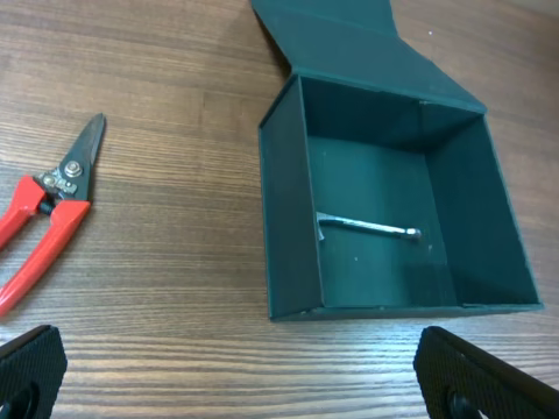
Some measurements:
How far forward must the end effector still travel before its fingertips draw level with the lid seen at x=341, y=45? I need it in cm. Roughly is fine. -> 33 centimetres.
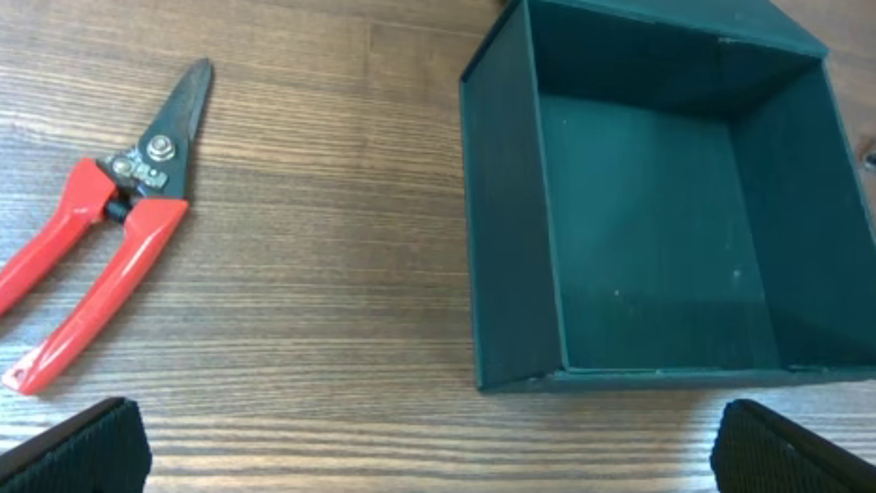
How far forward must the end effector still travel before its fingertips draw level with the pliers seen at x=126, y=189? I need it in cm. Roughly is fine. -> 18 centimetres.
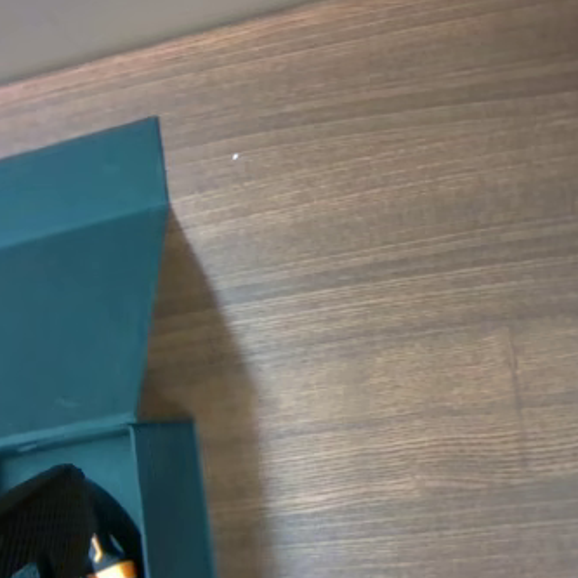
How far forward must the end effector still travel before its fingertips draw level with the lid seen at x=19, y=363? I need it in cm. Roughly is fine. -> 25 centimetres.
